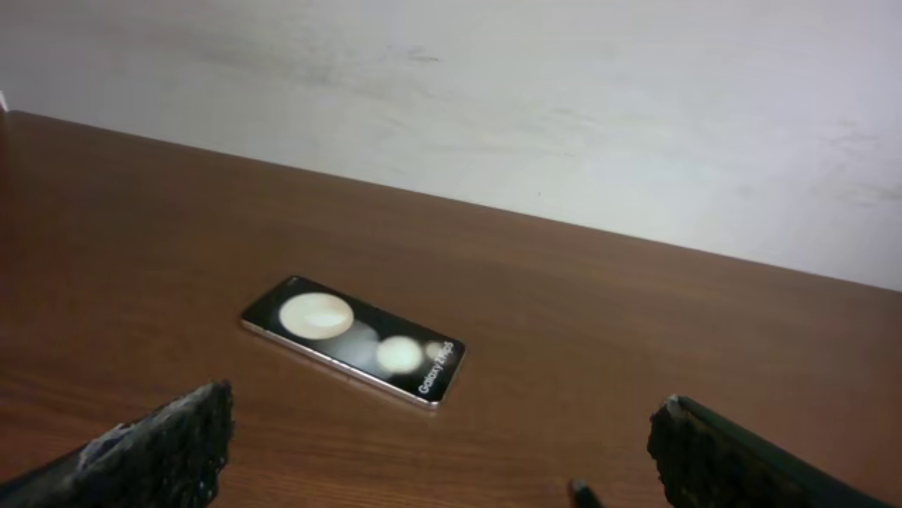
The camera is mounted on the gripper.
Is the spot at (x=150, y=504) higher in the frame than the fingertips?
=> No.
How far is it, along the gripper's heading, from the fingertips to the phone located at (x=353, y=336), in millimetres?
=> Approx. 216 millimetres.
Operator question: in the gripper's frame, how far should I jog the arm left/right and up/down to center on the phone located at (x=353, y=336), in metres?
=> Move the gripper 0.076 metres left and 0.138 metres down.
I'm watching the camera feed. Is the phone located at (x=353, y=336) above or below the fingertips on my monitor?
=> In the photo, the phone located at (x=353, y=336) is above the fingertips.
